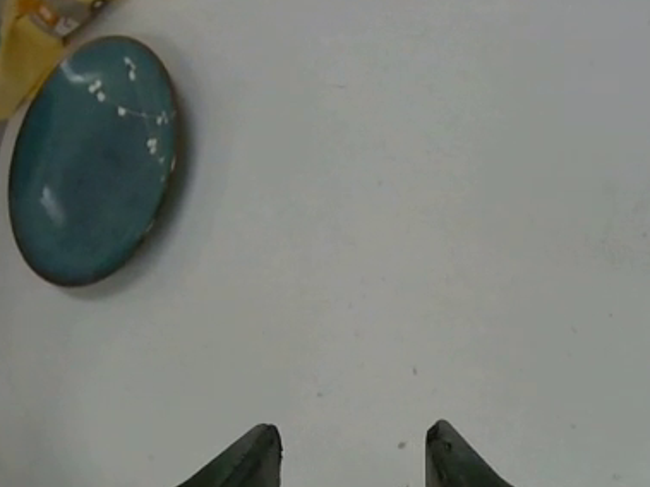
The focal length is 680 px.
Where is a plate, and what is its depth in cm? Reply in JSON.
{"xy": [95, 151], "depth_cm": 58.3}
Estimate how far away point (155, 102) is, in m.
0.54
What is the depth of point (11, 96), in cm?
64.4
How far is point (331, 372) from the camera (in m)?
0.45
